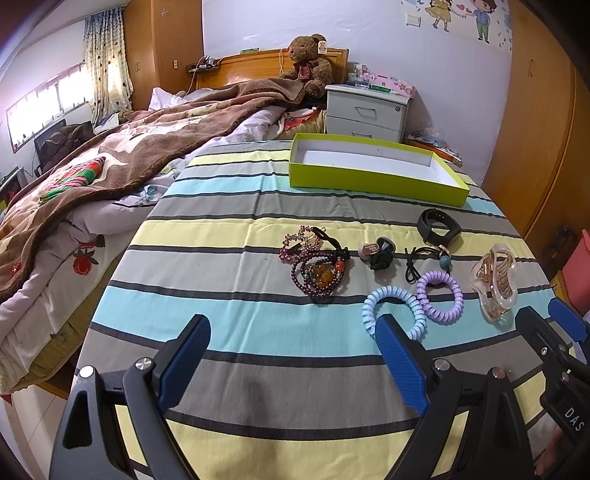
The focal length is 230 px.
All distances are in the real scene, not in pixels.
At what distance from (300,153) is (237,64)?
1.71 metres

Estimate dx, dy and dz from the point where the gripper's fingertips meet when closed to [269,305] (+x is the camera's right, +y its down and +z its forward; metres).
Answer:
(-0.017, 0.004, 0.038)

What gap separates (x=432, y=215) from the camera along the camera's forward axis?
243 mm

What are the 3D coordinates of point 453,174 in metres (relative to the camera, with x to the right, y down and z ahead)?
(0.268, -0.132, 0.290)

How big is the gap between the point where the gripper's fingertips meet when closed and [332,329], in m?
0.04

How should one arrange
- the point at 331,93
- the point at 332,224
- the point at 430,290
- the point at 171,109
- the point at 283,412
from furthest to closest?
the point at 171,109 > the point at 331,93 > the point at 332,224 > the point at 430,290 > the point at 283,412

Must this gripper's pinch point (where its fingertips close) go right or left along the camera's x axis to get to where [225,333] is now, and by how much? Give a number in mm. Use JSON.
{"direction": "left", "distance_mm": 47}

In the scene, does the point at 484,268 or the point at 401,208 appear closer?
the point at 484,268

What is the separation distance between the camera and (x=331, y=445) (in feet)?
0.32

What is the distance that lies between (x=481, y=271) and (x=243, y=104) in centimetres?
100.1

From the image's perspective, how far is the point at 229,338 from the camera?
0.15m

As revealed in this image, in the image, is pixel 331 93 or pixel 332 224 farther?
pixel 331 93

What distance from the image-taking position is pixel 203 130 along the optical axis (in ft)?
2.35

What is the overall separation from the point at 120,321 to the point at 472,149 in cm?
166.8

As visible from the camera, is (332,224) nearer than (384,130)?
Yes

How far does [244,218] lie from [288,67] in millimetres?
1570

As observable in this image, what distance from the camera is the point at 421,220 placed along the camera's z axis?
0.730 feet

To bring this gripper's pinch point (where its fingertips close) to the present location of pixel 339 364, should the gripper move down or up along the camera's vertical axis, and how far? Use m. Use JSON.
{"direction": "down", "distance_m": 0.039}

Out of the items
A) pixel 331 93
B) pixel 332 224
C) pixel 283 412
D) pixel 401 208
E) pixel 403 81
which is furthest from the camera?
pixel 403 81

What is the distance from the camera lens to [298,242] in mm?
213

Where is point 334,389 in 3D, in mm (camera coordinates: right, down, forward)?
(27, 86, 124)

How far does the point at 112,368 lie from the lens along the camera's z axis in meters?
0.12

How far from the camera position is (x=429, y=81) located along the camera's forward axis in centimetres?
86.3

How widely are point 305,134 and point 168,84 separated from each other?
1941mm

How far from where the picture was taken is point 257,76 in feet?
4.35

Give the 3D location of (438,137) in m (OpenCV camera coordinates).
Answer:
(0.872, -0.687, 1.006)

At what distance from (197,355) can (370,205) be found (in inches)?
9.63
